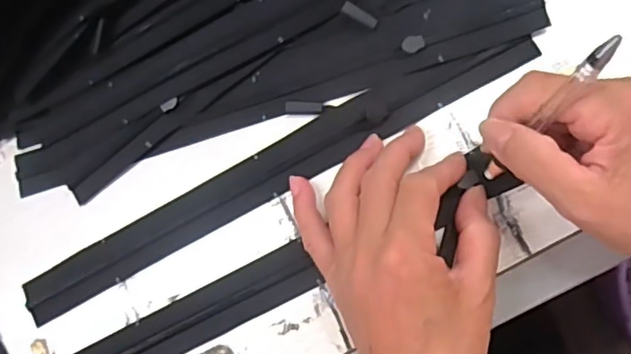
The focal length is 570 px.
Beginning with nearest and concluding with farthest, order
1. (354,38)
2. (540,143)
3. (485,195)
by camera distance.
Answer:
1. (540,143)
2. (485,195)
3. (354,38)

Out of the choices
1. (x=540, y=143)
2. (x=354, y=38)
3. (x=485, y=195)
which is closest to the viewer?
(x=540, y=143)

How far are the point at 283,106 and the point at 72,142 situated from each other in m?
0.144

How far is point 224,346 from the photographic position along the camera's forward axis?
0.341 metres

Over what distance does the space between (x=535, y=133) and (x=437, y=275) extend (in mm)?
81

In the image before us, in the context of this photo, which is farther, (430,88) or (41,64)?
(41,64)

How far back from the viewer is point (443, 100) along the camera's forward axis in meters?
0.338

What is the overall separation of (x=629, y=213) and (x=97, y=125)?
311 millimetres

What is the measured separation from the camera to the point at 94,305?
0.364 metres

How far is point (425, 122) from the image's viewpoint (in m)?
0.338

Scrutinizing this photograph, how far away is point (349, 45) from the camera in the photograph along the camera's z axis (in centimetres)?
35.1

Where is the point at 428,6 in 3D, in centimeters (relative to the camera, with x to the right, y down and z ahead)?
(6.9, -10.4, 34.1)

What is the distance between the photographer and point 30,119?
1.283ft

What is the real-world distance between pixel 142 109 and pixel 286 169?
0.103 m

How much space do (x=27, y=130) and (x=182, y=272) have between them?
14.9 centimetres

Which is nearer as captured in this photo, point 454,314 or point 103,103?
point 454,314

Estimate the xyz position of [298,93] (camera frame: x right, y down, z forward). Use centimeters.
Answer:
(-1.1, -5.3, 35.6)

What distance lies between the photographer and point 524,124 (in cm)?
27.3

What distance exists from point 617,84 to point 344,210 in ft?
0.470

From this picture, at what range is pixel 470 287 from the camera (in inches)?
11.04

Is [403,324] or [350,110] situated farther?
[350,110]

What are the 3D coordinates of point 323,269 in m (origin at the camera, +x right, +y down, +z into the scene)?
(0.004, 0.052, 0.320)

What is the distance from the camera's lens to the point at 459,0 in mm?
339
